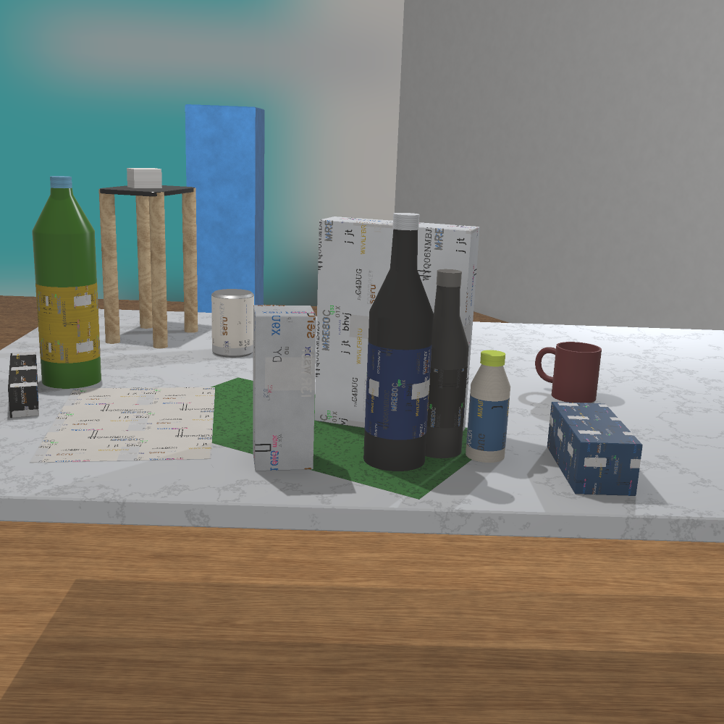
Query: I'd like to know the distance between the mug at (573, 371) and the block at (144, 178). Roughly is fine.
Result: Roughly 0.8 m.
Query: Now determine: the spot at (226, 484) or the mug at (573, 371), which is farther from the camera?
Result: It would be the mug at (573, 371).
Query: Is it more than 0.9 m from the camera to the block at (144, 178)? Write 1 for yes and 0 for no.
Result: 1
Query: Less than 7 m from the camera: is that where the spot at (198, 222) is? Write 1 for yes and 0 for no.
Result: 1
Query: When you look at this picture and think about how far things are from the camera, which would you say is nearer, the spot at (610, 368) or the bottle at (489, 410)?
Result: It's the bottle at (489, 410).
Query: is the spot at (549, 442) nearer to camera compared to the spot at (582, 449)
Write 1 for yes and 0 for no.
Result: 0
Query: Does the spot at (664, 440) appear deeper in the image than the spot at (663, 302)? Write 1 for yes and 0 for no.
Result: 0
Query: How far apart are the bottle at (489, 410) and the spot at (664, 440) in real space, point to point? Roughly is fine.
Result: Around 0.3 m.
